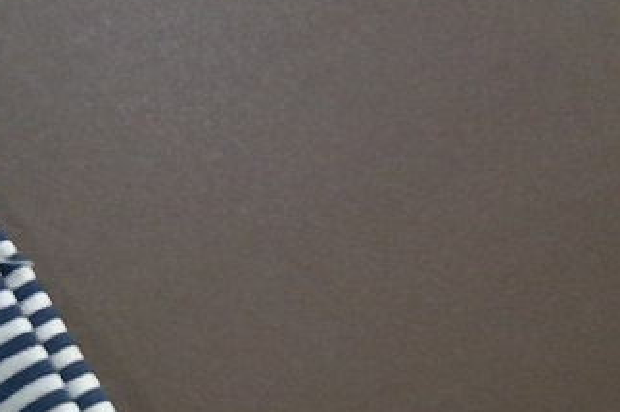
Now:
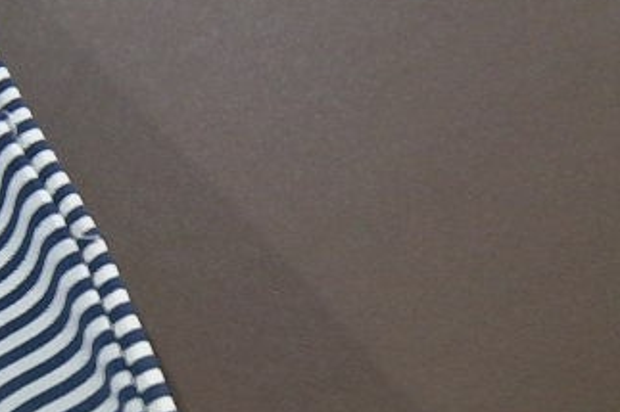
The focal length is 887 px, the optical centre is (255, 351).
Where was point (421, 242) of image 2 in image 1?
[347, 269]
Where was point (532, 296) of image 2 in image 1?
[478, 334]
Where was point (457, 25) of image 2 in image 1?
[390, 19]
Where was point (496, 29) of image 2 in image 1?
[434, 24]
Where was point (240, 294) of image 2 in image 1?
[131, 329]
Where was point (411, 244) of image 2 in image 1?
[335, 271]
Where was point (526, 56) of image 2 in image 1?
[469, 56]
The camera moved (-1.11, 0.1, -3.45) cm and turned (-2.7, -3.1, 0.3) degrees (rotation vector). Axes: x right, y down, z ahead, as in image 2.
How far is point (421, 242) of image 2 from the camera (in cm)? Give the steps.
Same point in image 1: (347, 269)
Lens distortion: small
Corrected for the turn = (347, 269) rotated by (2.7, 3.1, -0.3) degrees = (396, 225)
Shift in x = 396 - 421 = -25 px
Pixels from centre = 396 - 255 = 141 px
Depth = (focal length * move right - pixels from centre * move ahead) / shift = (887 * (-1.11) - 141 * (-3.45)) / (-25) = (-984.57 - (-486.45)) / (-25) = -498.12 / (-25) = 19.9 cm
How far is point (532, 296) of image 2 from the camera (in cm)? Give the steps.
Same point in image 1: (478, 334)
Lens distortion: small
Corrected for the turn = (478, 334) rotated by (2.7, 3.1, -0.3) degrees = (530, 290)
Shift in y = 290 - 296 = -6 px, too small to triangulate
Estimated depth: about 19.8 cm
